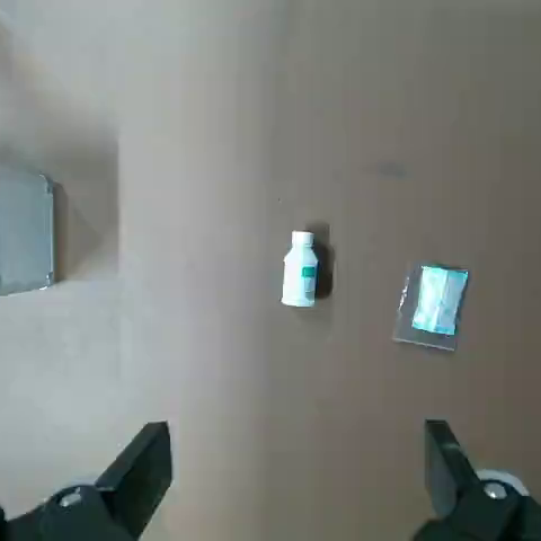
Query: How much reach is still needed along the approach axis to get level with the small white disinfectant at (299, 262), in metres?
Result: 0.435 m.
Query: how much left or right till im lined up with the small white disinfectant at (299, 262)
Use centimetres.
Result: Left by 2.7 cm.
